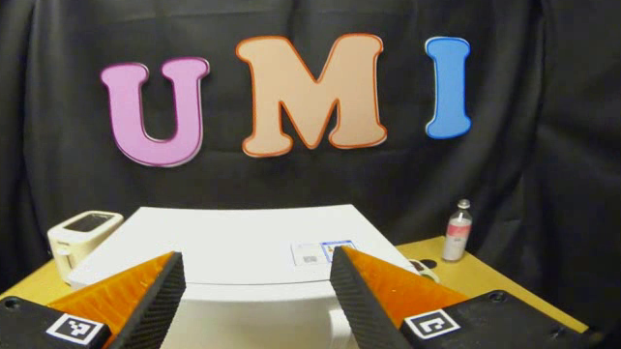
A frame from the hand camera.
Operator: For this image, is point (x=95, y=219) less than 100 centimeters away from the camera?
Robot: Yes.
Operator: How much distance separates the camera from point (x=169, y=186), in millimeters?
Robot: Its depth is about 725 millimeters.
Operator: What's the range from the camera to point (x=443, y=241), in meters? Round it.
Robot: Maybe 0.86 meters.
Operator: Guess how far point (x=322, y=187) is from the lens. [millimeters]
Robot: Estimated at 773 millimeters.
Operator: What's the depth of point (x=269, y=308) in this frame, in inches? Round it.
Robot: It's 12 inches away.
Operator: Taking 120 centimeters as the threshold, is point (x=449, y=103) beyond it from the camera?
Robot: No.
